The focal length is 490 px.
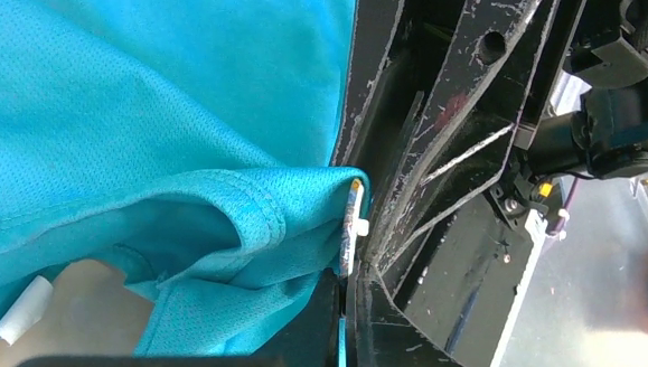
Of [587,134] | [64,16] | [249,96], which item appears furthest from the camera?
[587,134]

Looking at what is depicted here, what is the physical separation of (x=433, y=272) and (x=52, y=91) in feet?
0.954

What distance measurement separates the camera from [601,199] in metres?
0.650

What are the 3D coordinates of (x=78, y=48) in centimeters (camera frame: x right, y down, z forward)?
(-10.5, -5.8, 21.8)

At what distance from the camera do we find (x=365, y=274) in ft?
0.454

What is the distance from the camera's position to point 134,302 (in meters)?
0.235

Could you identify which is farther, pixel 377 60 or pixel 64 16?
pixel 64 16

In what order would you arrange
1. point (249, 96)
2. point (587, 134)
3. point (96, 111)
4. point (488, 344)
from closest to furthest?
point (96, 111) < point (249, 96) < point (488, 344) < point (587, 134)

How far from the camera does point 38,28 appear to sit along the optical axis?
215 millimetres

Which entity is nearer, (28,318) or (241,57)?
(28,318)

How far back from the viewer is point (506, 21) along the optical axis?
0.443ft

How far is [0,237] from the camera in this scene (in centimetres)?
17.9

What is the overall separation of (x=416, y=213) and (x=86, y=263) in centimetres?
15.5

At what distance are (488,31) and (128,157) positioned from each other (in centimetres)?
15.0

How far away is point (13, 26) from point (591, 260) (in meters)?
0.625

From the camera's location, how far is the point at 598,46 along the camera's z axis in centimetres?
23.1

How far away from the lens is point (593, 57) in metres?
0.242

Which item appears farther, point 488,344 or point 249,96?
point 488,344

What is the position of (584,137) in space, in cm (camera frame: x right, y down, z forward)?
(24.6, -4.4, 44.4)

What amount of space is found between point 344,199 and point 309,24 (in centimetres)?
20.3

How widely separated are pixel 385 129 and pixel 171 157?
0.100 m

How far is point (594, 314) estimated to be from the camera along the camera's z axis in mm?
569

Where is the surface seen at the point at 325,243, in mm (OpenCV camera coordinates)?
(1, 19, 154)
